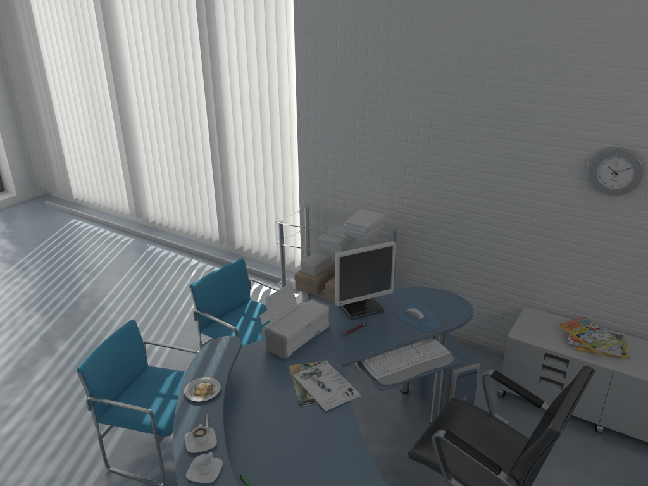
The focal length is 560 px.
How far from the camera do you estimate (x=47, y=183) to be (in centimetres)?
682

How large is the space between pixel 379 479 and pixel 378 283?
125 cm

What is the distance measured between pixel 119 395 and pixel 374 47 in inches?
108

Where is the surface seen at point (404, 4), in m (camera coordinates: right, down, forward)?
(0.51, -1.52, 3.58)

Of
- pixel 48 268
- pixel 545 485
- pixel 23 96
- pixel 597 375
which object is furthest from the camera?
pixel 23 96

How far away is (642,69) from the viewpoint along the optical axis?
301 cm

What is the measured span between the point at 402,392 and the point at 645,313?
1.60 metres

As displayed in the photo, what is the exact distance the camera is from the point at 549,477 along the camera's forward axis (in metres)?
3.15

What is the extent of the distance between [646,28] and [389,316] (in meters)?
2.05

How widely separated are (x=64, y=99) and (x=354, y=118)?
11.8ft

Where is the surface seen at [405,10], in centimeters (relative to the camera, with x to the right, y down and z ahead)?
(52, -149, 359)

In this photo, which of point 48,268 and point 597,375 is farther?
point 48,268

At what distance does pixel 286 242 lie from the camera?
14.3ft

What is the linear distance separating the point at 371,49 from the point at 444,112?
26.2 inches

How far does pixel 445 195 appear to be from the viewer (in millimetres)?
3922

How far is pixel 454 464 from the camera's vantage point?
2.68m

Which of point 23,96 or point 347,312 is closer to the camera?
point 347,312

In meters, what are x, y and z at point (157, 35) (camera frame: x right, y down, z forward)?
(-1.45, -1.81, 4.89)

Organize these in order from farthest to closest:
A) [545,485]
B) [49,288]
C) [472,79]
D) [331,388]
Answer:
[49,288]
[472,79]
[545,485]
[331,388]

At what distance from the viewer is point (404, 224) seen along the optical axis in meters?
4.20

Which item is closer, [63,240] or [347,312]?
[347,312]

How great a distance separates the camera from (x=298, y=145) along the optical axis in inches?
176

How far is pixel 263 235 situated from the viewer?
5.19 m
